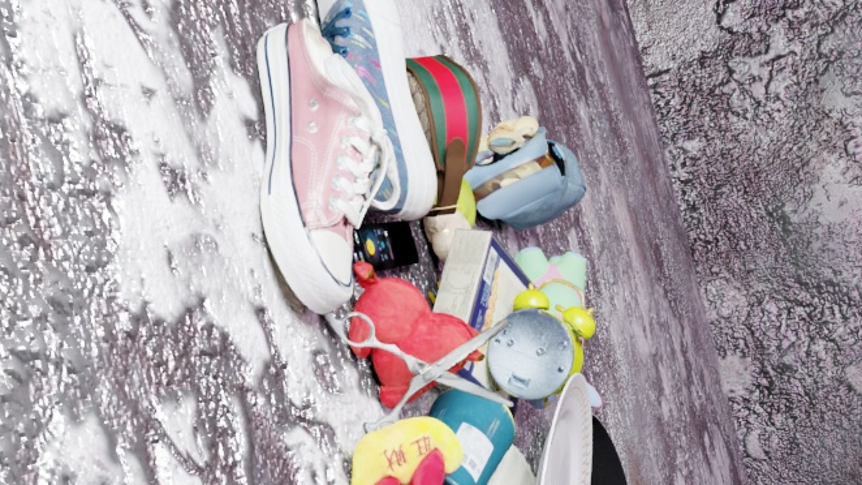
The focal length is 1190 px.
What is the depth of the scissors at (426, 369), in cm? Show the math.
Edges: (341, 334), (496, 334)
Actual size across the line of sight ≈ 11.9 cm
Size in pixels = 496 - 341 = 155 px
Distance from the camera = focal length * actual size / size in pixels = 1190 * 11.9 / 155 = 91.4 cm
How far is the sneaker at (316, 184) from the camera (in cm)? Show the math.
Edges: (312, 22), (316, 313)
Actual size across the line of sight ≈ 21.5 cm
Size in pixels = sqrt((316 - 312)^2 + (313 - 22)^2) = 291 px
Distance from the camera = focal length * actual size / size in pixels = 1190 * 21.5 / 291 = 87.9 cm
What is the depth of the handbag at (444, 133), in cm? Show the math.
Edges: (429, 56), (452, 212)
Actual size across the line of sight ≈ 14.0 cm
Size in pixels = sqrt((452 - 429)^2 + (212 - 56)^2) = 158 px
Distance from the camera = focal length * actual size / size in pixels = 1190 * 14.0 / 158 = 105.4 cm
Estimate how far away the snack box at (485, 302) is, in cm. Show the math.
Edges: (461, 229), (493, 387)
Actual size across the line of sight ≈ 15.2 cm
Size in pixels = sqrt((493 - 461)^2 + (387 - 229)^2) = 161 px
Distance from the camera = focal length * actual size / size in pixels = 1190 * 15.2 / 161 = 112.3 cm
